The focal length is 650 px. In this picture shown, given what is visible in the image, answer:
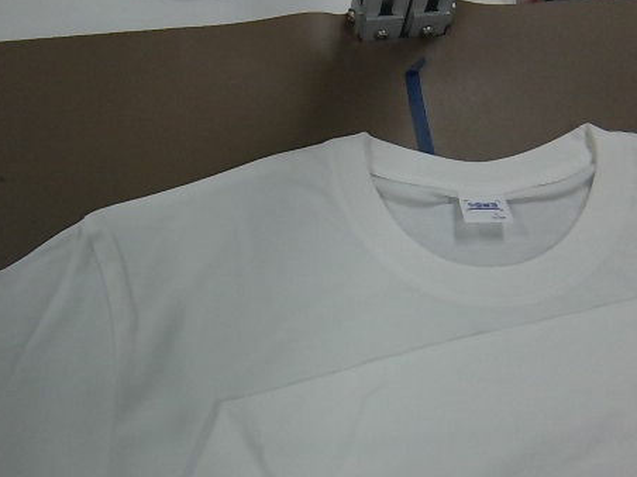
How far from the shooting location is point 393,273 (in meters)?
0.397

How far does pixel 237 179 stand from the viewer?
1.366ft

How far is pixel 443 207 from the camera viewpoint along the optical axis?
419 millimetres

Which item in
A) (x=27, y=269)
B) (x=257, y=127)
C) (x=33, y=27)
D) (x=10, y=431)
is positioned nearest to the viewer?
(x=10, y=431)

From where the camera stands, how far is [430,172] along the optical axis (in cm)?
42.9

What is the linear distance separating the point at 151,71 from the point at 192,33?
1.73 inches

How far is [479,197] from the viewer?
423 millimetres

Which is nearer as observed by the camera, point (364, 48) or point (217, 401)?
point (217, 401)

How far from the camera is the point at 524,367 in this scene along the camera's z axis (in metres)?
0.377

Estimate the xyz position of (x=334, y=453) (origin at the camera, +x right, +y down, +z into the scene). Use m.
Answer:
(0.008, 0.115, 0.348)

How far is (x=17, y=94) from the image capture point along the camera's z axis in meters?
0.434

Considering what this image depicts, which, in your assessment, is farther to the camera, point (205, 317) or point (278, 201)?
point (278, 201)

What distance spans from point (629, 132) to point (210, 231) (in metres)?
0.289

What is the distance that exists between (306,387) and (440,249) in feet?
0.395

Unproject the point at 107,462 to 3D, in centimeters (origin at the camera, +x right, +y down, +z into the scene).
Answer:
(-11.1, 11.8, 33.7)

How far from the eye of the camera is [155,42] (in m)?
0.461

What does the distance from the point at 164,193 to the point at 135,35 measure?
0.441ft

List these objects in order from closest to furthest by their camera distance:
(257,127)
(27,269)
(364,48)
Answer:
(27,269)
(257,127)
(364,48)

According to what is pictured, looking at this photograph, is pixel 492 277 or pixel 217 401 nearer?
pixel 217 401

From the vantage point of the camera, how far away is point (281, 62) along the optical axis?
1.511ft

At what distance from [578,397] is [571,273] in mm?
76

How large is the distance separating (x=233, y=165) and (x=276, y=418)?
0.541 ft

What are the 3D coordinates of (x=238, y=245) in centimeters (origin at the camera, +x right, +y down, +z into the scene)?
(-4.9, 0.4, 39.7)
